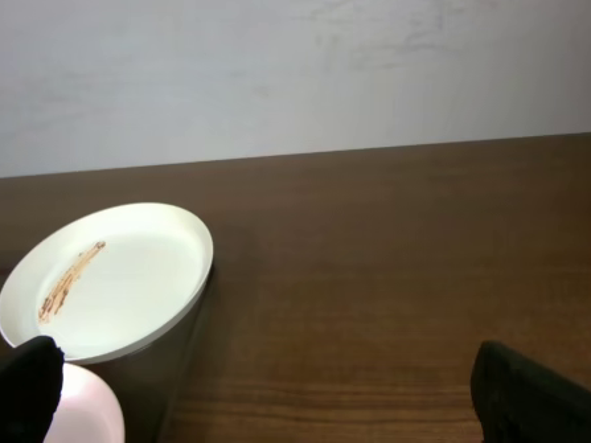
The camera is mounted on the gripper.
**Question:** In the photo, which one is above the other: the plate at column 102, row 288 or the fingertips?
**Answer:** the plate at column 102, row 288

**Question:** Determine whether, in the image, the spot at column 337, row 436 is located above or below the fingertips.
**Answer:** below

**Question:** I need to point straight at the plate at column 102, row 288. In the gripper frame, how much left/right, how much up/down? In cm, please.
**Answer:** 15 to the left, then 16 down

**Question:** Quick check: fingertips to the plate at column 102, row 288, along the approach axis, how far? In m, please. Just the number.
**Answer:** 0.25

